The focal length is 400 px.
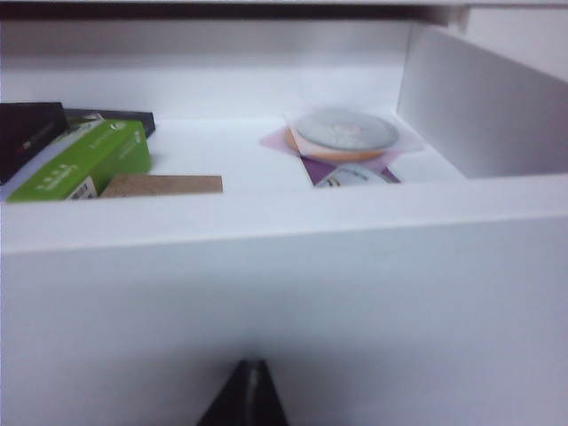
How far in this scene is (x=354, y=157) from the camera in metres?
0.43

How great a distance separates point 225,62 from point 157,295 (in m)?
0.43

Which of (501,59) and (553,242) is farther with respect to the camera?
(501,59)

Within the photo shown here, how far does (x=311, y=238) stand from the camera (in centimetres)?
8.0

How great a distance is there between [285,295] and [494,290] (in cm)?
5.0

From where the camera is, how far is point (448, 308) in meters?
0.10

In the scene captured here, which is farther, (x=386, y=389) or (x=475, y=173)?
(x=475, y=173)

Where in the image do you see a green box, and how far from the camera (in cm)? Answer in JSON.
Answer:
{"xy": [90, 160], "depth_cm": 28.2}

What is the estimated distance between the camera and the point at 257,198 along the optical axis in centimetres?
8.6

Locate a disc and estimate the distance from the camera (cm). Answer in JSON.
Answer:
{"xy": [346, 132], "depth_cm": 47.5}

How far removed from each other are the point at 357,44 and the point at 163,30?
0.720 feet

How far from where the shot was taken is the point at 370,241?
83mm

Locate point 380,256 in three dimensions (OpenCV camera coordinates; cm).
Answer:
(1.9, 0.9, 8.5)

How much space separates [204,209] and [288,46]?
1.408 ft

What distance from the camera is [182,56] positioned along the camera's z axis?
0.45 meters

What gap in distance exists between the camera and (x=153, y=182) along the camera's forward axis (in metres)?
0.29

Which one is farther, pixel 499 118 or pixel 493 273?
pixel 499 118

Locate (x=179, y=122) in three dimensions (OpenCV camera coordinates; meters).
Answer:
(-0.136, -0.112, 0.492)

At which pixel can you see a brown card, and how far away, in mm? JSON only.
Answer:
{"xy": [161, 185], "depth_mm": 290}

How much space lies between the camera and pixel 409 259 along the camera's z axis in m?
0.09
